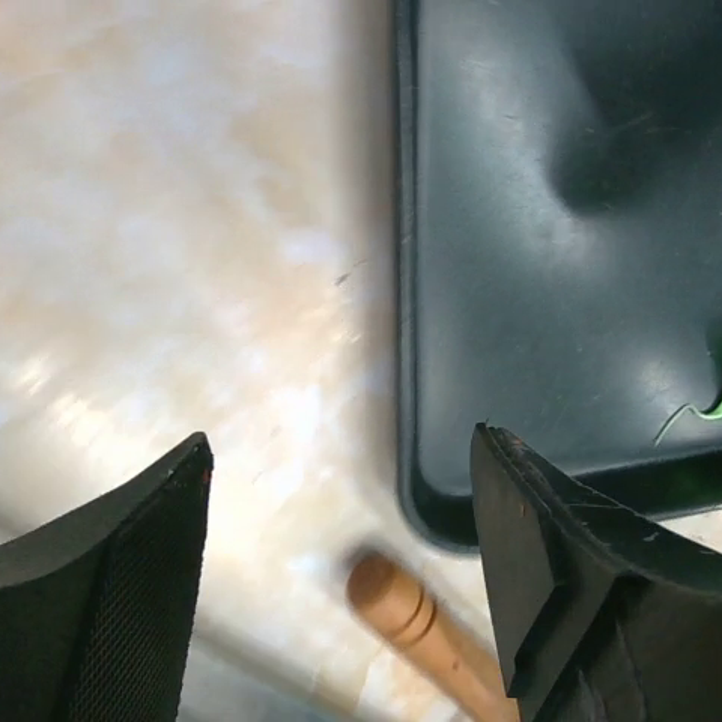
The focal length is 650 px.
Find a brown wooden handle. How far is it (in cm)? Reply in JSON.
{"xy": [391, 602], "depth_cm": 25.9}
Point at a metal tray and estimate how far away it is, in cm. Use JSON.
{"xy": [658, 149], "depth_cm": 24.5}
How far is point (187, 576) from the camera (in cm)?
12.0
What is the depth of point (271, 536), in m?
0.265
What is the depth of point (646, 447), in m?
0.298
